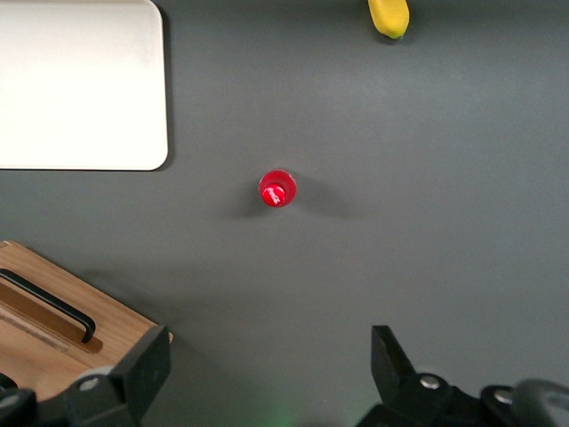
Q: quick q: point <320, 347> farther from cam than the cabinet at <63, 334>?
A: yes
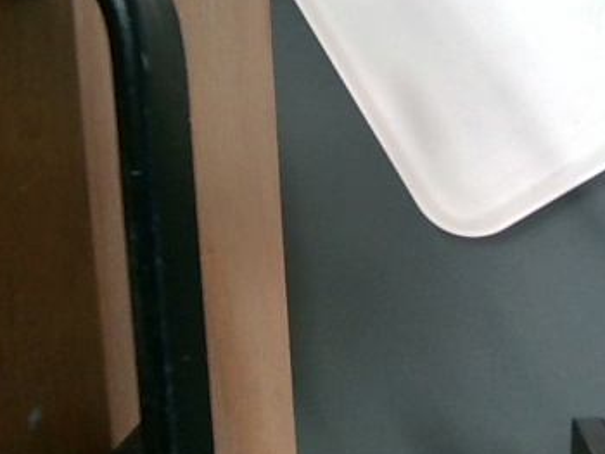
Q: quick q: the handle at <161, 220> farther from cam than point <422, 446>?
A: no
